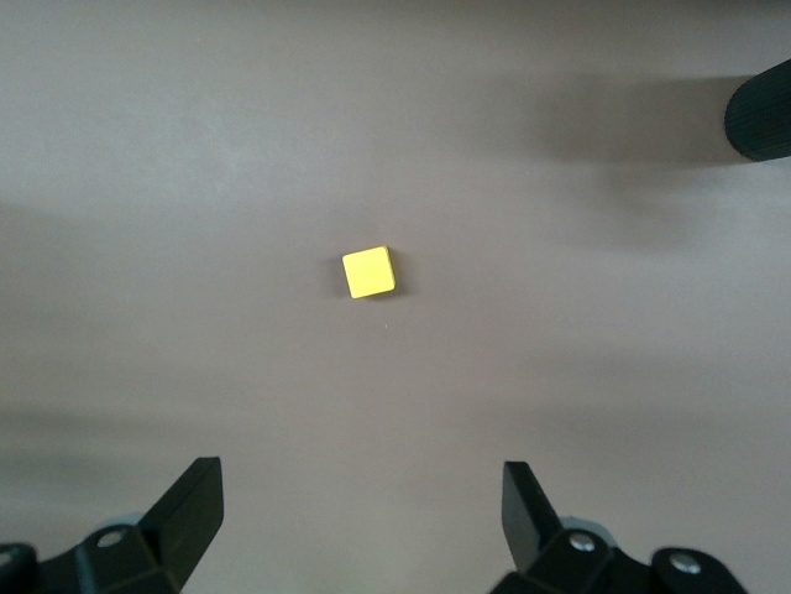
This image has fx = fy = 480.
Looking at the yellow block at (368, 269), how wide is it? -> Probably around 50 millimetres.
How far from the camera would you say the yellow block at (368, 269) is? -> It's roughly 536 millimetres from the lens.
